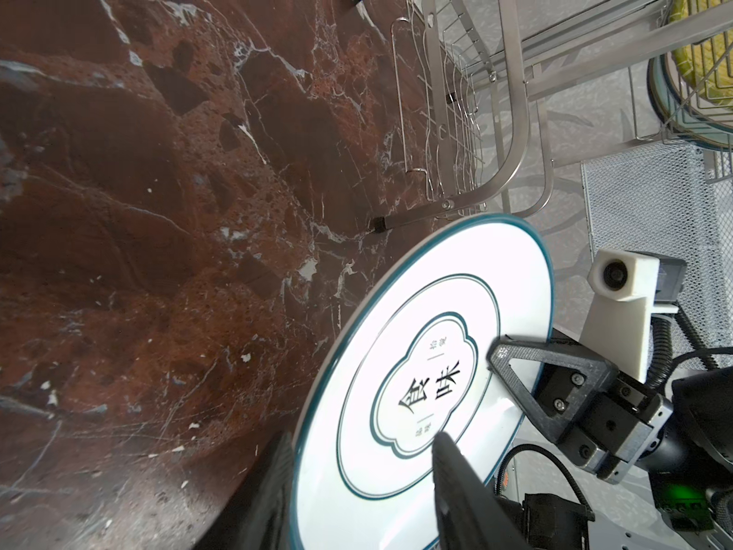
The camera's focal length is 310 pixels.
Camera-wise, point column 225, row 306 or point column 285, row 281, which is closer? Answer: point column 225, row 306
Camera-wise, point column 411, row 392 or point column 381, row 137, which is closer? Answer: point column 411, row 392
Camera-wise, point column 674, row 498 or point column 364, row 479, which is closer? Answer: point column 364, row 479
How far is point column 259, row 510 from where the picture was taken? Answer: 6.7 cm
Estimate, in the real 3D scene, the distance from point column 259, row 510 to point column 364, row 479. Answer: 10.4 cm
